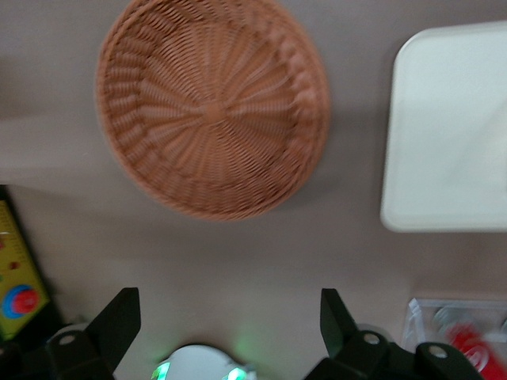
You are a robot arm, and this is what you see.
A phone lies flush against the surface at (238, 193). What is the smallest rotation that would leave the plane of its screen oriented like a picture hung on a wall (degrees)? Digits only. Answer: 41
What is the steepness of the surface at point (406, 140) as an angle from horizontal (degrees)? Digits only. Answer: 1
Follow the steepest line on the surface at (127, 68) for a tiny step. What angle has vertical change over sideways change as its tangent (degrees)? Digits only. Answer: 58
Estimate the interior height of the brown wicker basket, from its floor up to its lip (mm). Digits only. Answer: 46
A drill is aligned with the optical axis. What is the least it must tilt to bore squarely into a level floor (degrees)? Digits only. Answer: 26
